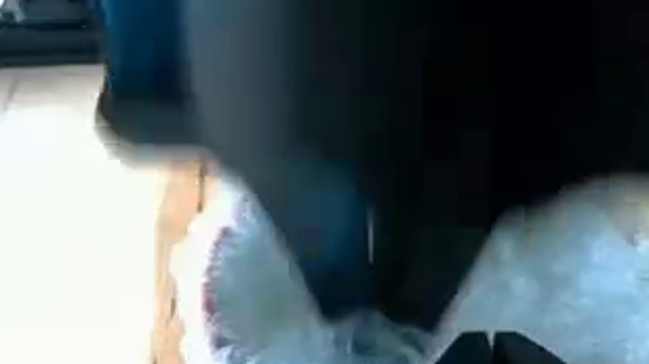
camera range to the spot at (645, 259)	12.8 cm
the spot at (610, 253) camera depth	12.9 cm
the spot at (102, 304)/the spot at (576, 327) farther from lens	the spot at (102, 304)
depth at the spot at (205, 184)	29.9 cm
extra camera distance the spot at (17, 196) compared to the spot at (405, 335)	17.5 cm
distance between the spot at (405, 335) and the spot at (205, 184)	18.8 cm
